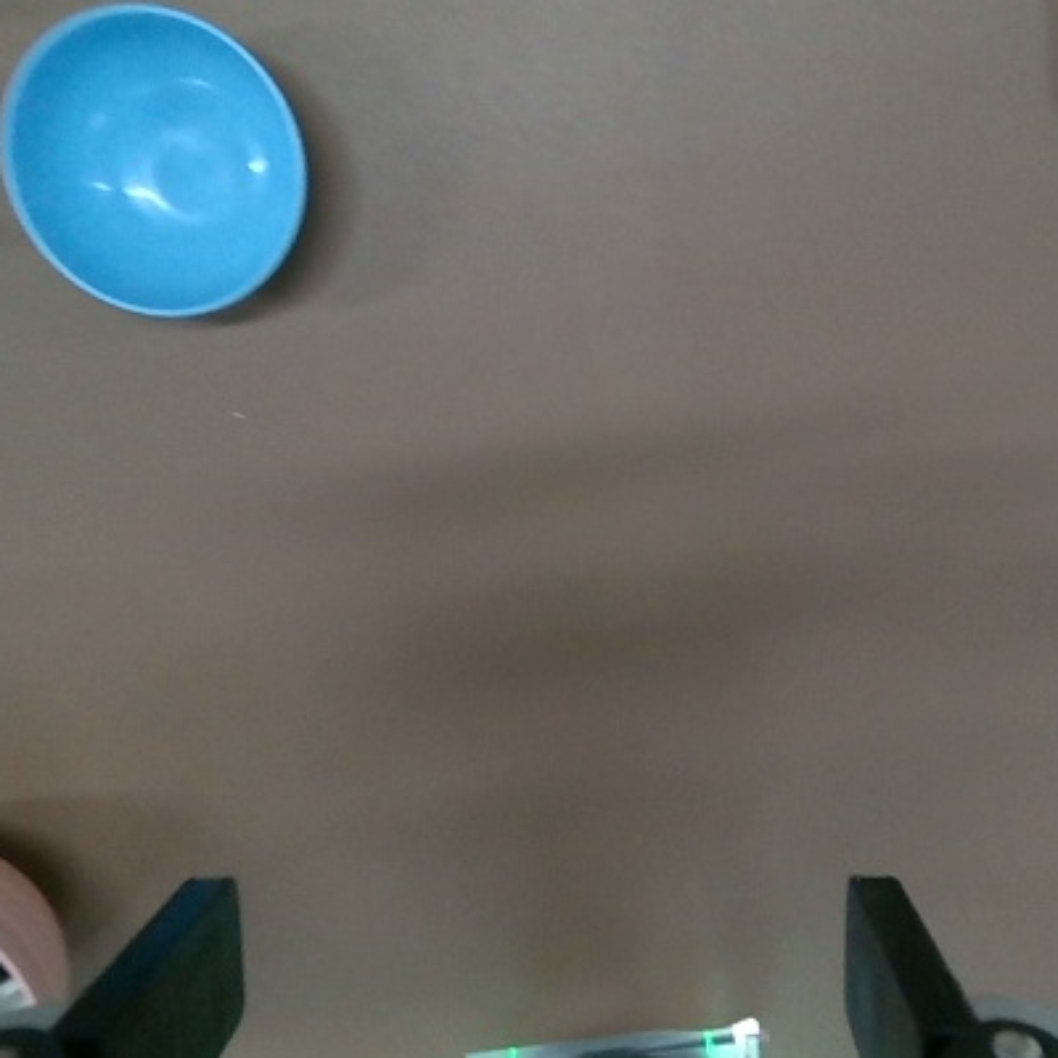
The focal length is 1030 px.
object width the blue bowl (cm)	13.5
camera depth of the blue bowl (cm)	49.8
